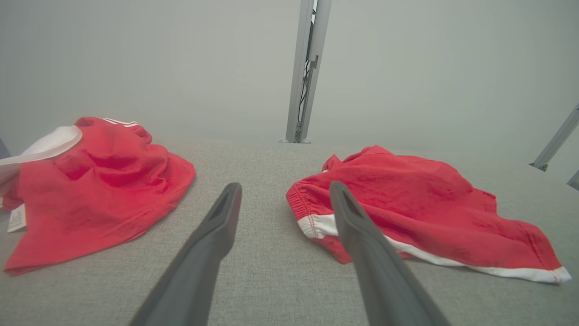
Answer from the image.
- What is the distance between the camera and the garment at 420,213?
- roughly 10.3 inches
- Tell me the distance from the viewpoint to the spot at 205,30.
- roughly 22.0 inches
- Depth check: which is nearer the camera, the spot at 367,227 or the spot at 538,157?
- the spot at 367,227
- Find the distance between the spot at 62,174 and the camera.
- roughly 8.5 inches
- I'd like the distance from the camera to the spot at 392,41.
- roughly 24.2 inches
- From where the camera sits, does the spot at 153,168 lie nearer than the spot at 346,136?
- yes
